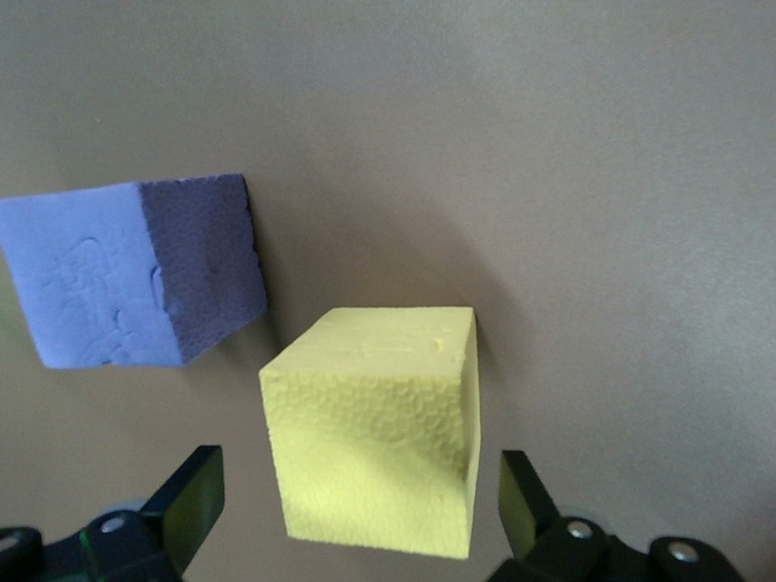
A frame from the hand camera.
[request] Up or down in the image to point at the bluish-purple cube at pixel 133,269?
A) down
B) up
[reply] B
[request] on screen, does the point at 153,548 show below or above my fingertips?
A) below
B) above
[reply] A
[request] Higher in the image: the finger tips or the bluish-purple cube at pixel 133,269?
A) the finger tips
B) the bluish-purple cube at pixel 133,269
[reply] B
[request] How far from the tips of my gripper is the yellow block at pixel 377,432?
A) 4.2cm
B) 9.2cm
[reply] A
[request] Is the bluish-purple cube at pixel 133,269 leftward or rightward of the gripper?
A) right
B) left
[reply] B
